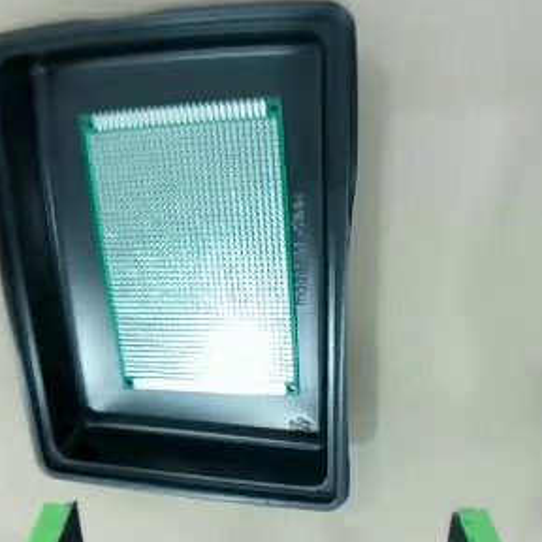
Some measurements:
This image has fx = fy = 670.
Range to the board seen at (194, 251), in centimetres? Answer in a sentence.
The board seen at (194, 251) appears at a camera distance of 26.5 centimetres.
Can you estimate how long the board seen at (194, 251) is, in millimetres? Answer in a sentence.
At full length, the board seen at (194, 251) measures close to 121 millimetres.
